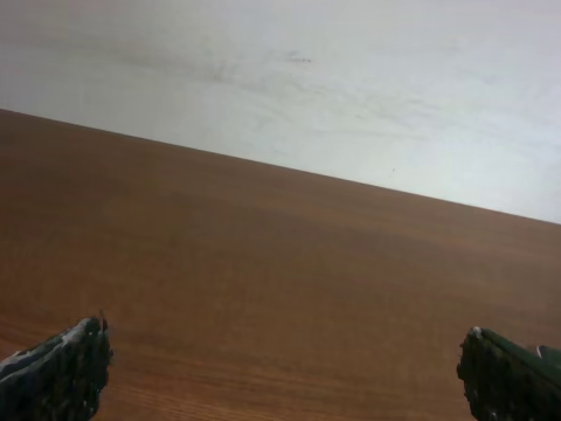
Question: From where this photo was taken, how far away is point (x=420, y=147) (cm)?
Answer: Approximately 58.6 centimeters.

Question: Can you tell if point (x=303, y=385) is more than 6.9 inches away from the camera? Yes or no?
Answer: Yes.

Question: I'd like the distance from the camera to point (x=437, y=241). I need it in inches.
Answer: Around 19.8 inches.

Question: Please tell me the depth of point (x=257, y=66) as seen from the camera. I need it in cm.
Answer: Roughly 56.0 centimeters.

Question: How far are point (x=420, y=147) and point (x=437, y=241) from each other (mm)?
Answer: Looks like 163 millimeters.

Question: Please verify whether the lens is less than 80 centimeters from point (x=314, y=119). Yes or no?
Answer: Yes.

